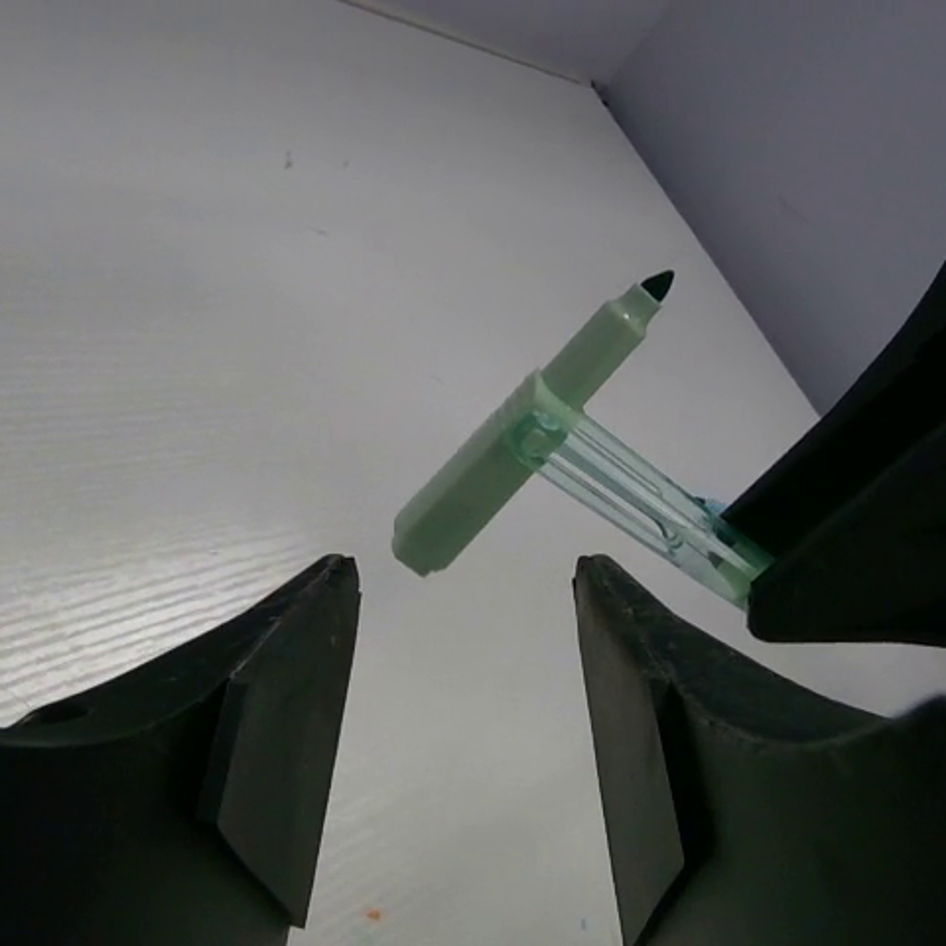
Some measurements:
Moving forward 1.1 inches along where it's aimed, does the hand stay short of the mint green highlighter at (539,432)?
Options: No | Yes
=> No
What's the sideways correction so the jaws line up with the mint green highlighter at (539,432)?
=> 1.4 centimeters to the right.
